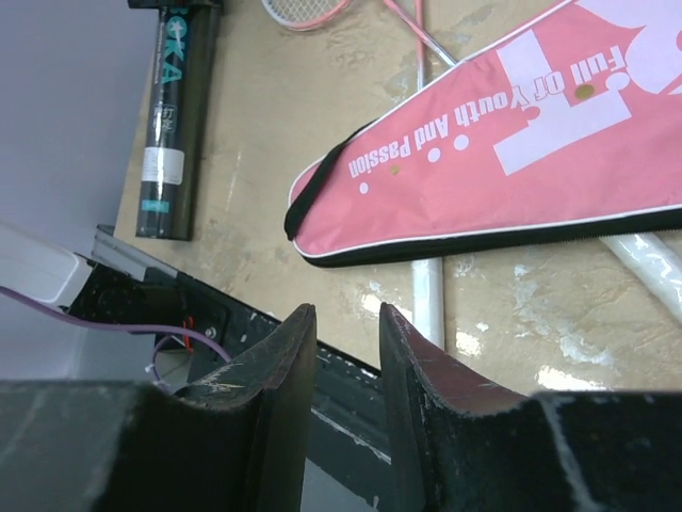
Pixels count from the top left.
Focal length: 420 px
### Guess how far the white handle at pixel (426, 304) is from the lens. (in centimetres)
Close to 34.6 centimetres.

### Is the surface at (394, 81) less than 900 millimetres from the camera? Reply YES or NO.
YES

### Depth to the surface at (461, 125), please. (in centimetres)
It's roughly 32.0 centimetres from the lens.

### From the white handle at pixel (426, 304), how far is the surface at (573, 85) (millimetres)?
Roughly 189 millimetres.

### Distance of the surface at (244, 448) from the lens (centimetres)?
It's roughly 5.6 centimetres from the lens.

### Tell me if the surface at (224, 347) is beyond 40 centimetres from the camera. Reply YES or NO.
YES

